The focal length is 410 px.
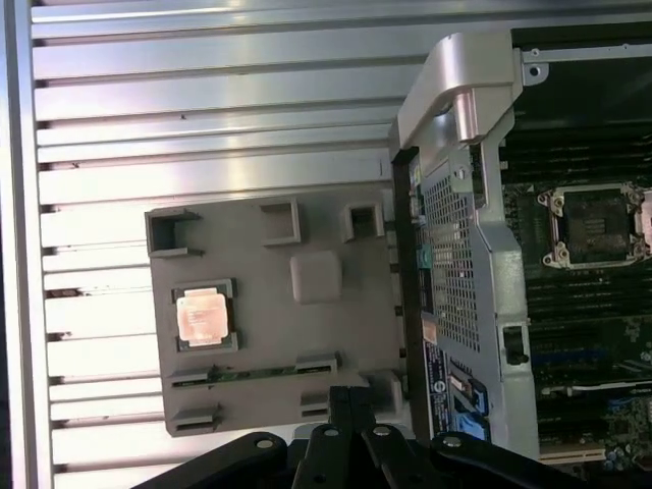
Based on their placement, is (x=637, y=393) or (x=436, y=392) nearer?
(x=637, y=393)

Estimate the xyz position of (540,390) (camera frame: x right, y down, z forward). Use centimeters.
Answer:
(16.1, 10.4, 29.7)

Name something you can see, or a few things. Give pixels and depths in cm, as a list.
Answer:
- pale square (202,315): 35.0 cm

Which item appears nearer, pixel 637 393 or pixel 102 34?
pixel 637 393

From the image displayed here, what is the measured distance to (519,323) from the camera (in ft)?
0.683

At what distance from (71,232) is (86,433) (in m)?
0.185

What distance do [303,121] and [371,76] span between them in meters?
0.078

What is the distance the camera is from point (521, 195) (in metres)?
0.365

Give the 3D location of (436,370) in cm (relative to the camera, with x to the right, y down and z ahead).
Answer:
(9.9, 10.6, 35.6)

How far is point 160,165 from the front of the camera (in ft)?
1.232

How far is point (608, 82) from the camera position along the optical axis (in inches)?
10.32

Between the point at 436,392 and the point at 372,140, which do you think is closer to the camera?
the point at 436,392

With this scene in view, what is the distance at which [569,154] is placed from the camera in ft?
1.199

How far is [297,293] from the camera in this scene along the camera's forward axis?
23.1 cm

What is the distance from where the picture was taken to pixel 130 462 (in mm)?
364

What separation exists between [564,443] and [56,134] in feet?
1.779

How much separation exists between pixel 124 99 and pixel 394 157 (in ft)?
0.847

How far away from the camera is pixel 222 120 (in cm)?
37.9
